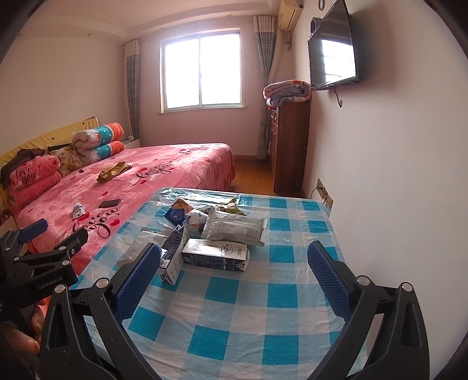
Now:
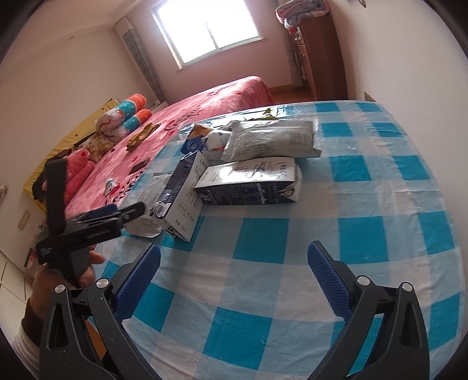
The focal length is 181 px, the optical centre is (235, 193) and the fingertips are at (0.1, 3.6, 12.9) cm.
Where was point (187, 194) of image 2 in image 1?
[177, 255]
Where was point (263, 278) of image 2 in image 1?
[223, 310]
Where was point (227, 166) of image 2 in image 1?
[203, 241]
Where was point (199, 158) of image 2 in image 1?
[185, 231]
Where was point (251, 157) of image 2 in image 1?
[220, 239]
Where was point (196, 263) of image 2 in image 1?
[180, 299]
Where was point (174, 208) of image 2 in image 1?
[171, 263]
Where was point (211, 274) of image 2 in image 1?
[190, 306]
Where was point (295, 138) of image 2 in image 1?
[250, 233]
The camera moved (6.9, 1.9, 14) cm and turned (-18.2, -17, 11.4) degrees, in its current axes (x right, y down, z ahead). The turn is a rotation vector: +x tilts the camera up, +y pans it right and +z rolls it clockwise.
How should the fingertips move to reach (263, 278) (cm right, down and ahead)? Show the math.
In image 1: (223, 310)
Lens distortion: too large to triangulate
Estimated depth ≈ 16.4 cm
Right of the camera ≈ 2.7 cm
Down from the camera ≈ 8.4 cm
Offset = (right, down, depth) - fingertips = (2.7, 8.4, 16.4) - (0.1, 3.6, 12.9) = (2.6, 4.8, 3.5) cm
Is that point where the fingertips would close? no
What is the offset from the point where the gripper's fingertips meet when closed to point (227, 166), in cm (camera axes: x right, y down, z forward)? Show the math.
In image 1: (203, 241)
Lens distortion: small
With the camera's turn undone = (203, 241) rotated by (18.2, 17, -11.4) degrees = (262, 182)
Shift in x = 262 - 227 = 35 px
Pixels from centre = 262 - 235 = 27 px
Depth = (focal length · move right - pixels from centre · move ahead) / shift = (181 · 6.9 - 27 · 14) / 35 = (1248.9 - 378) / 35 = 870.9 / 35 = 24.9 cm
Right of the camera = (x - centre x) · depth / focal length = (227 - 235) · 24.9 / 181 = -1.1 cm
Down from the camera = (y - centre y) · depth / focal length = (166 - 193) · 24.9 / 181 = -3.7 cm
Offset = (right, down, depth) - fingertips = (-1.1, -3.7, 24.9) - (0.1, 3.6, 12.9) = (-1.2, -7.3, 12.0) cm
Is that point where the fingertips would close? no
